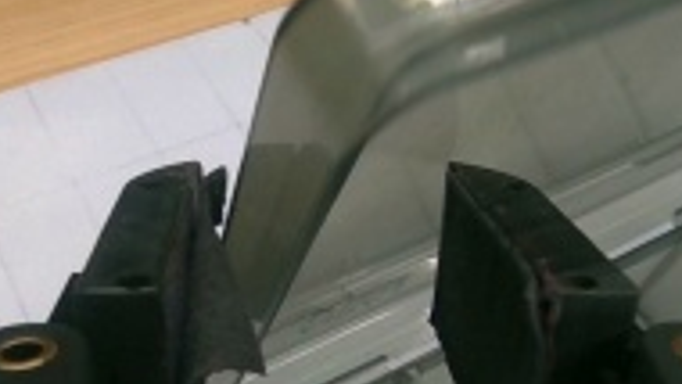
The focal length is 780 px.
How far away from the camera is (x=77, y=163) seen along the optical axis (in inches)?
10.22

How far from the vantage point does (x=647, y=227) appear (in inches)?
8.65

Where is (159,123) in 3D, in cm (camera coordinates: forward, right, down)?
(27.6, -6.4, -2.4)

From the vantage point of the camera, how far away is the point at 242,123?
28.0 cm

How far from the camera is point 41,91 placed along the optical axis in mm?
278

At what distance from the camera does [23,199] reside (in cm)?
24.7

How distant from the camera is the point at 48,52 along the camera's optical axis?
0.304m

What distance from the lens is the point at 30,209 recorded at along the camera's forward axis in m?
0.245

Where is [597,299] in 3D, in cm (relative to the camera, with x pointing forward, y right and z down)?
(8.3, 2.7, 1.1)

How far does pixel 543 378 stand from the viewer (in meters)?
0.085

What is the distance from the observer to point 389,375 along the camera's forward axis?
177 millimetres
